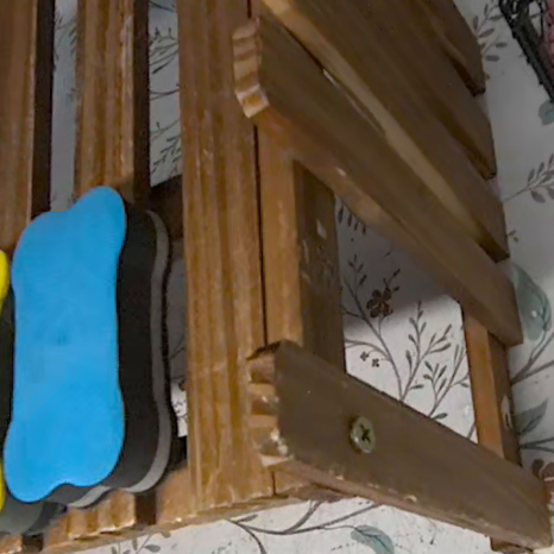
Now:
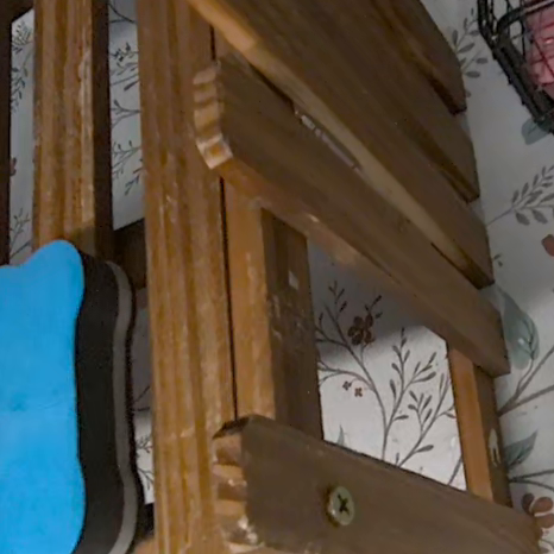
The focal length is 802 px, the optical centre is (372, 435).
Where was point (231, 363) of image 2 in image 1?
[262, 302]
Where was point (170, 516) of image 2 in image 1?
[202, 444]
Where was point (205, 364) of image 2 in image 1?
[237, 303]
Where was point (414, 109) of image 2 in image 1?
[435, 85]
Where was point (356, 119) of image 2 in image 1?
[381, 86]
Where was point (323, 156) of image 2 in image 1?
[351, 116]
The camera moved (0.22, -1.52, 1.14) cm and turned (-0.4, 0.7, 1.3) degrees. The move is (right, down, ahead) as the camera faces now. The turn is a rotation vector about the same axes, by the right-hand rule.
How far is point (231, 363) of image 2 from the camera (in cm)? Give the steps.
In image 1: (262, 302)
Lens distortion: small, but non-square pixels can throw off triangulation
Depth ≈ 18.2 cm
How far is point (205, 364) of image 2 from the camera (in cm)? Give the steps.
In image 1: (237, 303)
Lens distortion: small, but non-square pixels can throw off triangulation
Depth ≈ 18.5 cm
